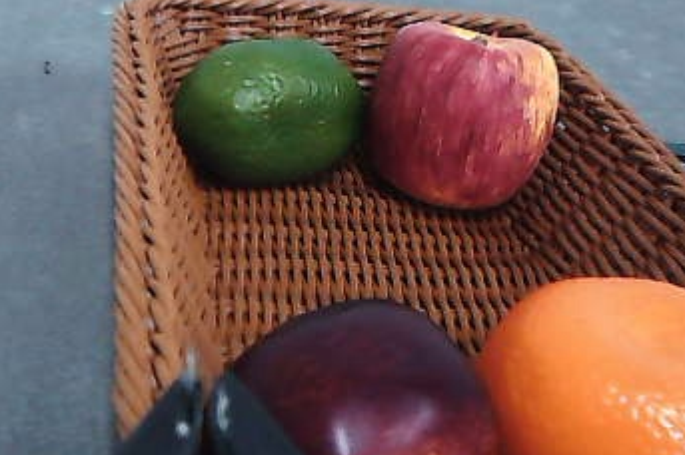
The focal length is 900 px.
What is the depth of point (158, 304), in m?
0.221
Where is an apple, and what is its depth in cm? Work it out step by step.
Position in the image: (464, 98)
Edge pixels: (373, 100), (549, 136)
Apparent span = sqrt((549 - 373)^2 + (136 - 100)^2) = 180 px
True span ≈ 6.7 cm
Depth = focal length * true span / apparent span = 900 * 6.7 / 180 = 33.5 cm
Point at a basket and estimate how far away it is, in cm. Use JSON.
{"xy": [216, 262], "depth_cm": 32.6}
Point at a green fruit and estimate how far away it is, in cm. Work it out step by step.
Position in the image: (270, 108)
Edge pixels: (269, 40), (269, 184)
Apparent span = 184 - 40 = 144 px
True span ≈ 5.6 cm
Depth = focal length * true span / apparent span = 900 * 5.6 / 144 = 35.0 cm
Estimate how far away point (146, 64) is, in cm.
33.2
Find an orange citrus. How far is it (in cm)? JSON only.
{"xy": [652, 416], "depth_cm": 20.8}
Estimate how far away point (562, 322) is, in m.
0.233
